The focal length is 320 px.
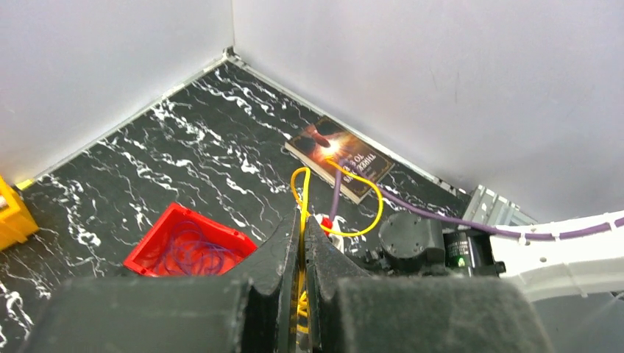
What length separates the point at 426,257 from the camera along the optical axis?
0.363m

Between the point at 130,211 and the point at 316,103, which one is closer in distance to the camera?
the point at 130,211

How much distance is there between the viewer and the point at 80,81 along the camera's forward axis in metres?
0.604

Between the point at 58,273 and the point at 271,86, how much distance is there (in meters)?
0.601

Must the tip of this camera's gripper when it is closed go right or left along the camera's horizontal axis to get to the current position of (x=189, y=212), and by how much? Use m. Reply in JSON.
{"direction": "left", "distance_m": 0.192}

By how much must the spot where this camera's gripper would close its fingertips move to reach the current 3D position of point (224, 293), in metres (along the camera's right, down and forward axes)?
(-0.006, -0.006, -0.117)

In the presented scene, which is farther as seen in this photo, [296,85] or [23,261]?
[296,85]

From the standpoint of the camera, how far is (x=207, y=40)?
81.5 centimetres

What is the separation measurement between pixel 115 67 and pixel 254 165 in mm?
348

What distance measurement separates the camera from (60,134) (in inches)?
24.56

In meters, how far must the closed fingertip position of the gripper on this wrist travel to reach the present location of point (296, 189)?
0.513

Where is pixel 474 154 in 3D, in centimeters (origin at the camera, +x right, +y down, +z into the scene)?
(35.5, -5.4, 66.5)

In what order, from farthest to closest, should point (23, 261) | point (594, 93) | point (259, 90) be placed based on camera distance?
point (259, 90)
point (23, 261)
point (594, 93)

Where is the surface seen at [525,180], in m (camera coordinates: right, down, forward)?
(0.444, 0.002, 0.637)

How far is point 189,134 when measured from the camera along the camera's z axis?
0.714 meters

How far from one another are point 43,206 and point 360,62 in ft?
2.244

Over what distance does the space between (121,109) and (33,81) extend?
17.4cm

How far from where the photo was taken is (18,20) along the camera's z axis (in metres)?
0.484

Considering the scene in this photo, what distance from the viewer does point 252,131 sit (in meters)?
0.741

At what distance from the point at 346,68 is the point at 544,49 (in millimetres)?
366

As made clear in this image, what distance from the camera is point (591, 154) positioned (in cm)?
53.3

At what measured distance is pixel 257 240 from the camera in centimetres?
59.3

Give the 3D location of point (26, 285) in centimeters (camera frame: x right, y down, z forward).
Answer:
(-44.8, 17.0, 50.3)

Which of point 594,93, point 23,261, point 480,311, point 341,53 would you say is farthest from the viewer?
point 341,53

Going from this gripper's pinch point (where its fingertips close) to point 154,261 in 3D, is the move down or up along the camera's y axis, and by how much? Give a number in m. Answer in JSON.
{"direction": "down", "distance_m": 0.117}

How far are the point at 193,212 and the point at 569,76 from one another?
629 millimetres
